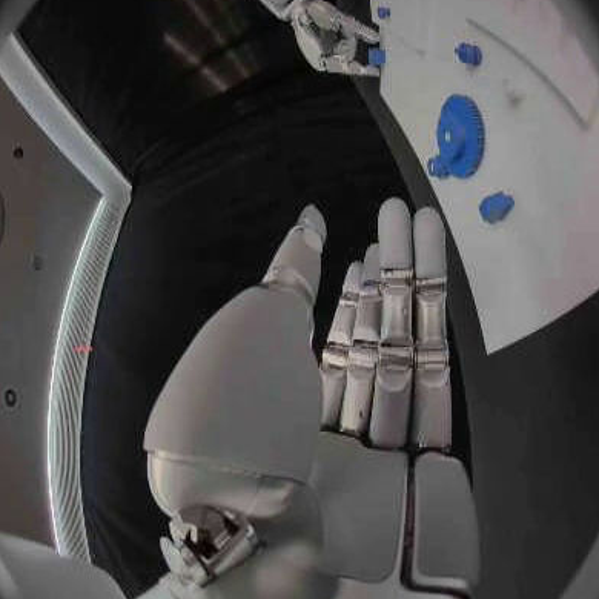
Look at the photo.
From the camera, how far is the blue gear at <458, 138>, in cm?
Around 12.7 cm.
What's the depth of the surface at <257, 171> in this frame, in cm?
97.0 cm, roughly.
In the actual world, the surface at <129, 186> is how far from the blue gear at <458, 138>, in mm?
~2098 mm
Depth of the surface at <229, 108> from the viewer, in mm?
Close to 1153 mm.
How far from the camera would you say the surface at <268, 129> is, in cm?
Around 106.7 cm.
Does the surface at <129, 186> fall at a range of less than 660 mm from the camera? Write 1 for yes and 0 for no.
0
